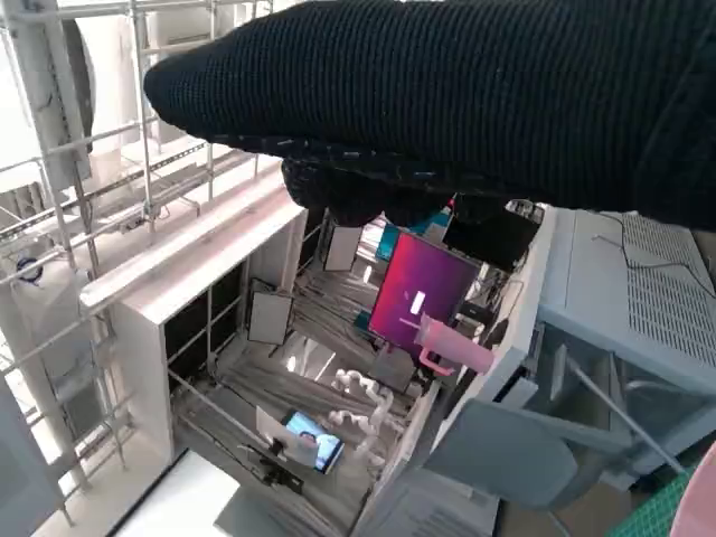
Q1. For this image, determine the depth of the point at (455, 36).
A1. Approximately 6.6 centimeters

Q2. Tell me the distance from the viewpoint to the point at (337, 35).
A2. Approximately 7.3 centimeters

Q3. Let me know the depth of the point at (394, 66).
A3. Approximately 6.9 centimeters

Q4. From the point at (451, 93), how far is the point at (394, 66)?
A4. Approximately 1.0 centimeters

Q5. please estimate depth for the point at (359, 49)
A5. Approximately 7.1 centimeters

